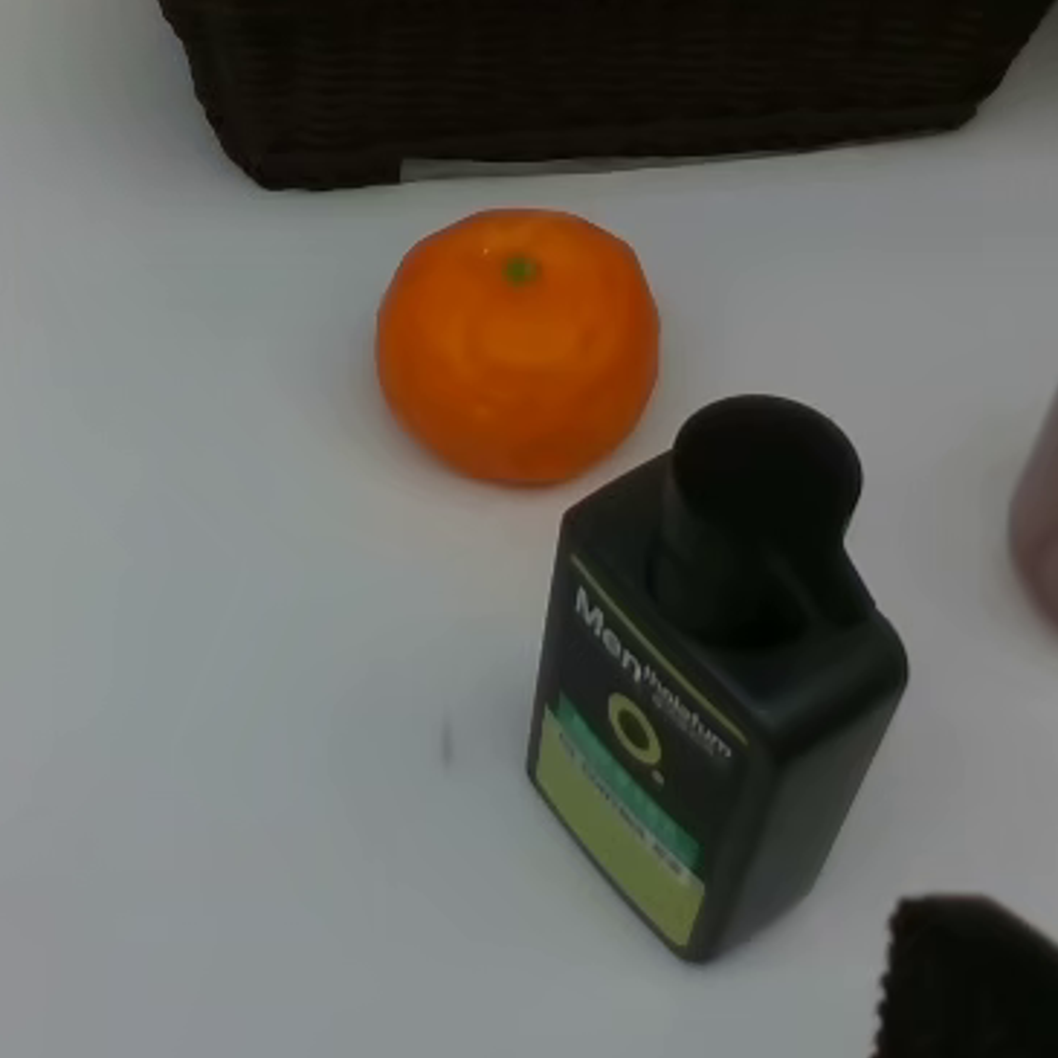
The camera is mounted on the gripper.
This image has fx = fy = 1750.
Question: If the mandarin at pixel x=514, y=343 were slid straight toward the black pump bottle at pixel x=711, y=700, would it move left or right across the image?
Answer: Right.

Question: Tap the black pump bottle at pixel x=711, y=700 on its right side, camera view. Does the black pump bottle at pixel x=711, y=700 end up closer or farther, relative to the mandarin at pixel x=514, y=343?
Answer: Closer.

